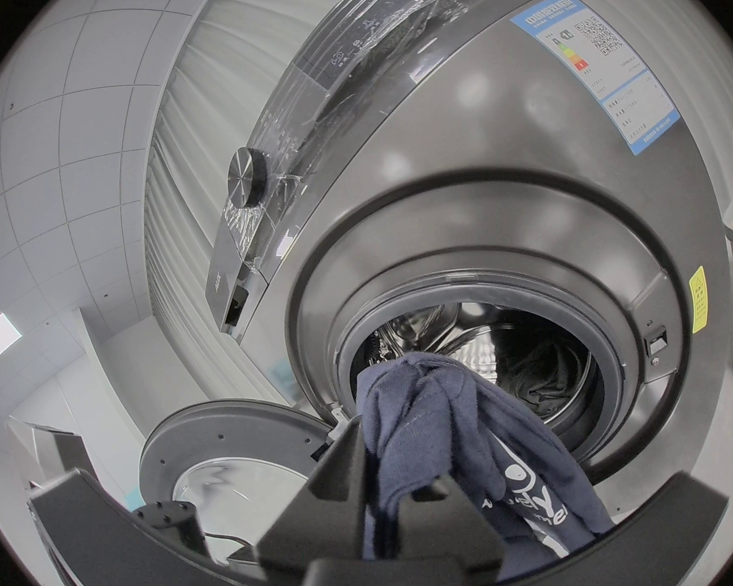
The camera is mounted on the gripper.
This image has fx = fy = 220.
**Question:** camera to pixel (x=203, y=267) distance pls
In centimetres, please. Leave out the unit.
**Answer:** 132.7

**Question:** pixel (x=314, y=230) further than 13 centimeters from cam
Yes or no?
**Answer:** Yes

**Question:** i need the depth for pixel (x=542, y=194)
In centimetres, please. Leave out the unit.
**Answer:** 10.3

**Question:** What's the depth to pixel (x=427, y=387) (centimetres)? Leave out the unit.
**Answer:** 7.4

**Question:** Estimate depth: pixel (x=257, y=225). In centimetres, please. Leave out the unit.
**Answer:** 20.1

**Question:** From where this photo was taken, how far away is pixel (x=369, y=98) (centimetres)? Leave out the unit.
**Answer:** 11.8

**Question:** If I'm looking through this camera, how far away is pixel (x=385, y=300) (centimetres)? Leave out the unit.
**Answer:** 18.6

